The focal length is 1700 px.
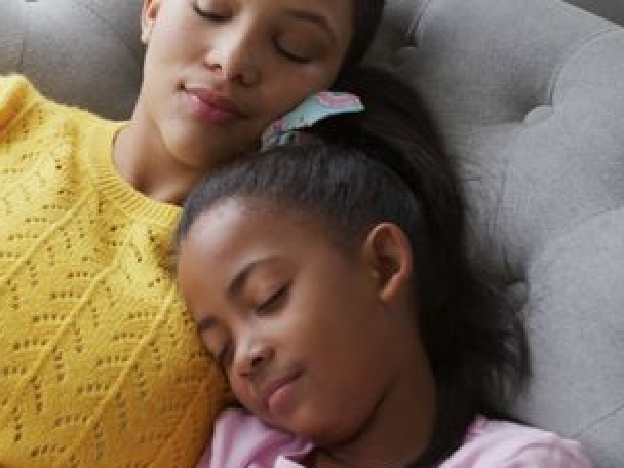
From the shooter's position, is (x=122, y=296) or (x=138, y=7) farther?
(x=138, y=7)

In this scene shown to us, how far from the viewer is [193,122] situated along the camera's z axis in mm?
1491

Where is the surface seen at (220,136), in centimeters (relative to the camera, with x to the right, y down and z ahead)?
(-8, -9, 150)

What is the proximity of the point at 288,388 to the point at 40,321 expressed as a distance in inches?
8.7

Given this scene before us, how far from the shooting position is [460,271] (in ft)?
4.78

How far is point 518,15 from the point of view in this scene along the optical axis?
1612 millimetres

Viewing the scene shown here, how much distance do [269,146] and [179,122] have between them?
8cm

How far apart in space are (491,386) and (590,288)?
0.11 meters

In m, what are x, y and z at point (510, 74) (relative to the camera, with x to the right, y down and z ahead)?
(0.18, -0.15, 1.57)

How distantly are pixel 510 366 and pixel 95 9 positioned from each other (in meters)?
0.62

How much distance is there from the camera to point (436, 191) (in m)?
1.48

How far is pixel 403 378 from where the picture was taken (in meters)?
1.39

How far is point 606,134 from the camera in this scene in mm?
1474

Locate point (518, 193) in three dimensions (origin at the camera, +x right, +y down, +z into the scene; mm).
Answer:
(178, -35, 1488)

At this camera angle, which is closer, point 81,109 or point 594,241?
point 594,241

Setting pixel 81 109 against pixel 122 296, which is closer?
pixel 122 296

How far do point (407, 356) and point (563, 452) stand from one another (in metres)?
0.15

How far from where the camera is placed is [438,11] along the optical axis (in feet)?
5.45

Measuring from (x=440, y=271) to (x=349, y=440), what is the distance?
16 centimetres

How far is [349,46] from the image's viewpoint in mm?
1590

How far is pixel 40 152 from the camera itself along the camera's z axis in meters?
1.54
